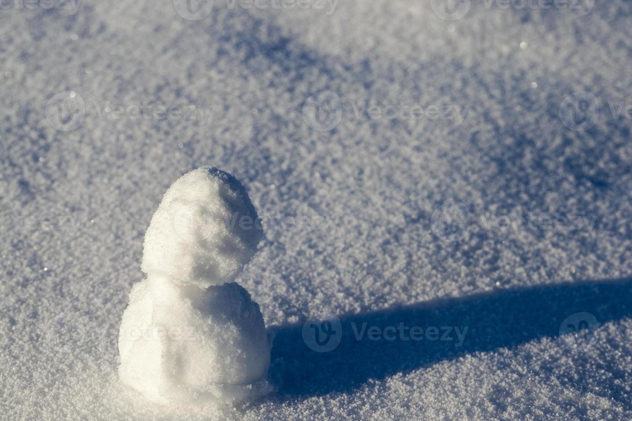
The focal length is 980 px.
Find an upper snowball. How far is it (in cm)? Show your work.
Pixel: (202, 229)
Endpoints: (163, 275), (242, 185)
Size in pixels = sqrt((242 - 163)**2 + (275 - 185)**2) = 120 px
True size ~ 7.6 cm
Depth = focal length * true size / size in pixels = 980 * 7.6 / 120 = 62.1 cm
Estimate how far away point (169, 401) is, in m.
0.672
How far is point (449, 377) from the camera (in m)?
0.721
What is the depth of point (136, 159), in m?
0.917
